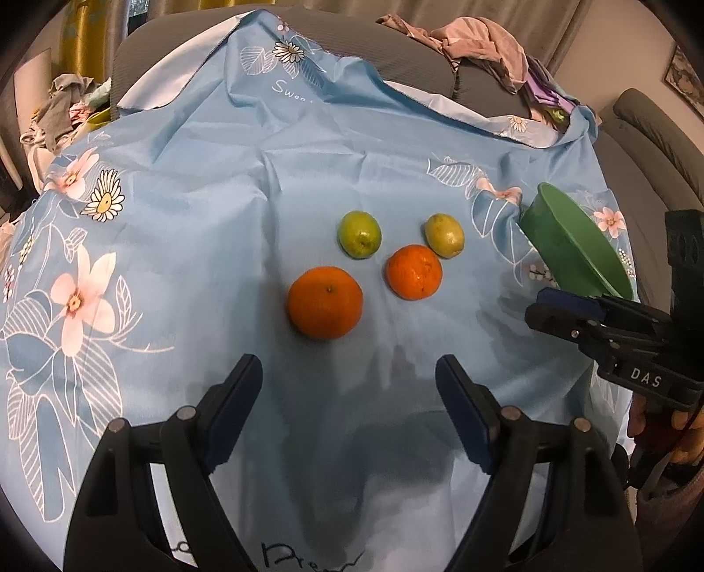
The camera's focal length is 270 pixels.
(1) After spinning the image half a turn, is the green bowl at pixel (580, 257) on the right-hand side?
Solution: no
(2) Within the frame, could more equal-width items be lined up side by side to the right of the green bowl at pixel (580, 257) than to its left?
Solution: no
